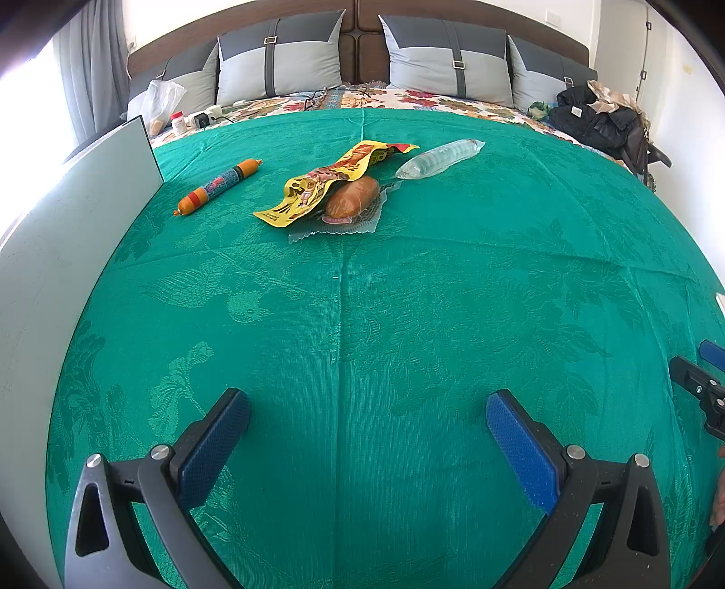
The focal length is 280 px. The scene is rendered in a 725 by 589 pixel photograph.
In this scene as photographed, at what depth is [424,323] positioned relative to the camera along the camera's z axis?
5.31 inches

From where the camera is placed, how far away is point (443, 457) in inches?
3.84

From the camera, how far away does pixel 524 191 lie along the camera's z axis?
221mm

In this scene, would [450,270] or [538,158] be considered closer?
[450,270]

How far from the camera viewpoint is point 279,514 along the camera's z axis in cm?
8.3

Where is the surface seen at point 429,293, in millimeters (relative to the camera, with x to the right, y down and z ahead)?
(34, -10, 145)

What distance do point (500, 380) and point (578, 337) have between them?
0.065 m

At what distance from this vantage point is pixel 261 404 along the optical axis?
110mm

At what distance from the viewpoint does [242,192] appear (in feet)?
0.703

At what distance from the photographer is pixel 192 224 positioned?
0.190m

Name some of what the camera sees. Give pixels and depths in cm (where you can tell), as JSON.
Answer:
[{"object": "white board", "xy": [68, 236]}, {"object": "green bedspread", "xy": [363, 340], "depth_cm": 12.9}, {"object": "clear pack", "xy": [351, 202]}]

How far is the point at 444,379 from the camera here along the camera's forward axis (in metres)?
0.117

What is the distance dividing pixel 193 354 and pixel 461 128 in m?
0.425

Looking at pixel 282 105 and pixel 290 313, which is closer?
pixel 290 313

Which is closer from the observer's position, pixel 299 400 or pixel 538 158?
pixel 299 400

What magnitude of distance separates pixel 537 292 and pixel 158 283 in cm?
24.6

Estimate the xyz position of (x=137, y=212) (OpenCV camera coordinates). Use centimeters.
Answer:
(-24.4, -10.6, 20.9)

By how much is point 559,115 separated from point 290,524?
1334 millimetres
